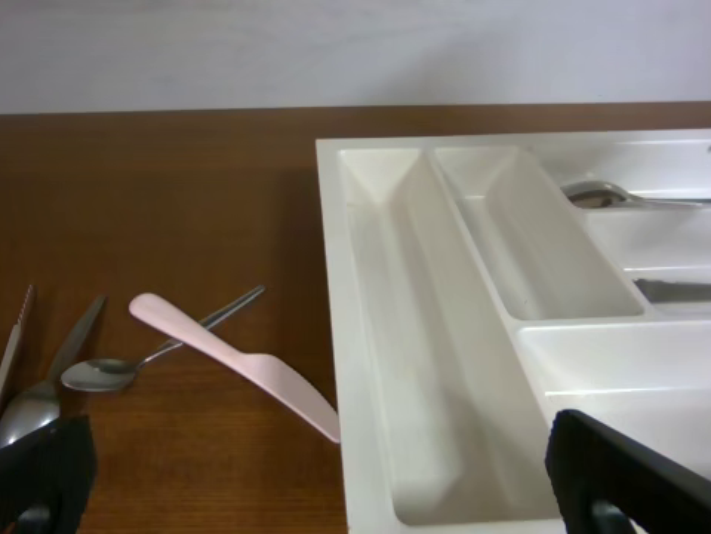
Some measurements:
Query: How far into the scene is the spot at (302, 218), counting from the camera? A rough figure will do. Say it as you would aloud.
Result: sixteen inches
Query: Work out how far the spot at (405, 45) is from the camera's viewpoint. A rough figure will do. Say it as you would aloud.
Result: twenty-two inches
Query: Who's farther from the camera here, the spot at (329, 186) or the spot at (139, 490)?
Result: the spot at (329, 186)
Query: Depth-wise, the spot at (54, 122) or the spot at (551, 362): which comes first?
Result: the spot at (551, 362)
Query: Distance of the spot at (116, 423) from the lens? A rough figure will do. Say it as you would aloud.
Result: ten inches
